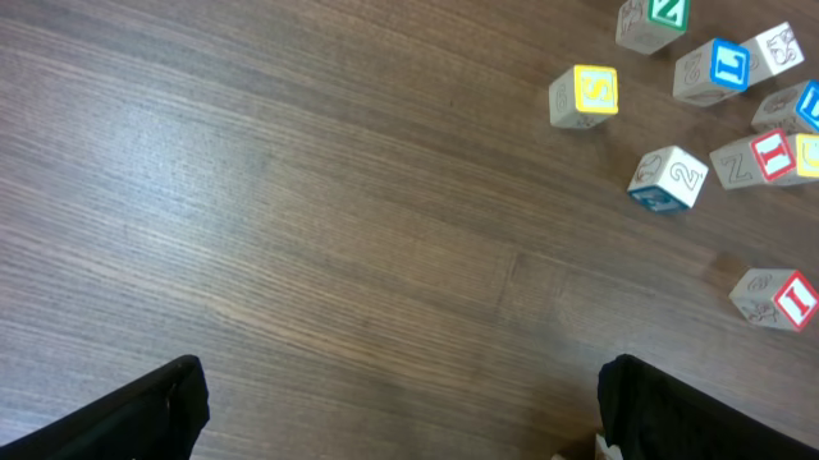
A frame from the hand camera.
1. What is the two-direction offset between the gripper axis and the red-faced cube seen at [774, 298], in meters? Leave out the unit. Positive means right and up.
[0.236, -0.084]
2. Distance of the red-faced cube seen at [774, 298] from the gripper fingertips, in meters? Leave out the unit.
0.292
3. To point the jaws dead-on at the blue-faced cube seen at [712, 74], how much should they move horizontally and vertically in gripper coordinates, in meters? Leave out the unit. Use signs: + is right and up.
[0.199, 0.046]
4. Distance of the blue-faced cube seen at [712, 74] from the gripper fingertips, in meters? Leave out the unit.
0.300
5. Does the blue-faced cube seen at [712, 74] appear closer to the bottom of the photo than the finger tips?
no
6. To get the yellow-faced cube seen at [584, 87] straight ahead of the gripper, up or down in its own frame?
up
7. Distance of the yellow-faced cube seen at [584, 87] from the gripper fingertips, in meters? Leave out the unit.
0.225
